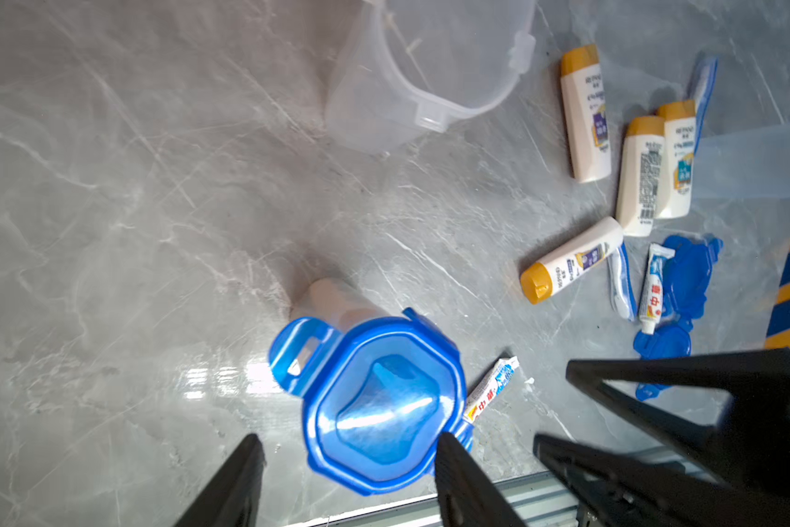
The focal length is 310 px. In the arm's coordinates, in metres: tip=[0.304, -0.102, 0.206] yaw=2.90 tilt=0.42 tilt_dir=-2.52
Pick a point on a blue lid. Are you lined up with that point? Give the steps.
Blue lid: at (380, 383)
Spot straight below the gripper: (322, 378)
Offset right in the image ≈ 0.028 m
Offset up in the image ≈ -0.006 m
Image right, in the arm's axes = (cos(yaw), sin(yaw)) = (cos(2.90), sin(2.90)) = (-0.971, 0.239)
Image up, in the arm's axes = (-sin(yaw), cos(yaw)) = (-0.239, -0.971)
Move = offset right · image right + offset up · image up = 0.028 · (-0.971, 0.239) + (-0.006) · (-0.239, -0.971) = (-0.026, 0.013) m
Target = tip + move = (0.304, -0.102) + (-0.026, 0.013) = (0.278, -0.089) m
Distance to move = √((-0.026)² + 0.013²) = 0.029 m
Lined up (within 0.02 m)? 0.029 ≥ 0.02, so no
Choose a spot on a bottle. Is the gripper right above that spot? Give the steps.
Bottle: at (581, 70)
Spot straight below the gripper: (322, 378)
Offset right in the image ≈ 0.277 m
Offset up in the image ≈ 0.196 m
Image right, in the arm's axes = (cos(yaw), sin(yaw)) = (cos(2.90), sin(2.90)) = (-0.971, 0.239)
Image up, in the arm's axes = (-sin(yaw), cos(yaw)) = (-0.239, -0.971)
Move = offset right · image right + offset up · image up = 0.277 · (-0.971, 0.239) + 0.196 · (-0.239, -0.971) = (-0.316, -0.124) m
Target = tip + move = (0.304, -0.102) + (-0.316, -0.124) = (-0.012, -0.226) m
Distance to move = √((-0.316)² + (-0.124)²) = 0.339 m
Lined up (within 0.02 m)? 0.339 ≥ 0.02, so no
